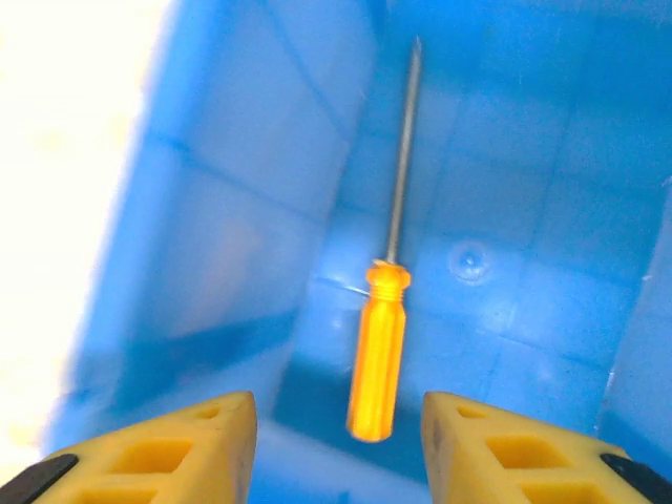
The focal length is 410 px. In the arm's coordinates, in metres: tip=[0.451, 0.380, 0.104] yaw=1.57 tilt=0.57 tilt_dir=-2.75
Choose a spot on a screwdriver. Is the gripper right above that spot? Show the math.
Screwdriver: pixel (383, 317)
Spot straight below the gripper: (379, 361)
Gap right in the picture ≈ 0.001 m
Gap up in the picture ≈ 0.016 m
Picture right, in the arm's axes = (cos(yaw), sin(yaw)) = (cos(1.57), sin(1.57)) = (0.001, 1.000)
Picture up, in the arm's axes = (-sin(yaw), cos(yaw)) = (-1.000, 0.001)
Move = gap right × picture right + gap up × picture up = 0.001 × (0.001, 1.000) + 0.016 × (-1.000, 0.001) = (-0.016, 0.001) m
Goal = tip + move = (0.451, 0.380) + (-0.016, 0.001) = (0.435, 0.381) m
Length of the move = √((-0.016)² + 0.001²) = 0.016 m
Lined up (within 0.02 m)? 0.016 < 0.02, so yes
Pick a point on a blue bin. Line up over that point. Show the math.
Blue bin: pixel (536, 252)
Spot straight below the gripper: (379, 361)
Gap right in the picture ≈ 0.061 m
Gap up in the picture ≈ 0.041 m
Picture right, in the arm's axes = (cos(yaw), sin(yaw)) = (cos(1.57), sin(1.57)) = (0.001, 1.000)
Picture up, in the arm's axes = (-sin(yaw), cos(yaw)) = (-1.000, 0.001)
Move = gap right × picture right + gap up × picture up = 0.061 × (0.001, 1.000) + 0.041 × (-1.000, 0.001) = (-0.041, 0.061) m
Goal = tip + move = (0.451, 0.380) + (-0.041, 0.061) = (0.410, 0.441) m
Length of the move = √((-0.041)² + 0.061²) = 0.073 m
Lined up before moving (within 0.02 m)? 0.073 ≥ 0.02, so no
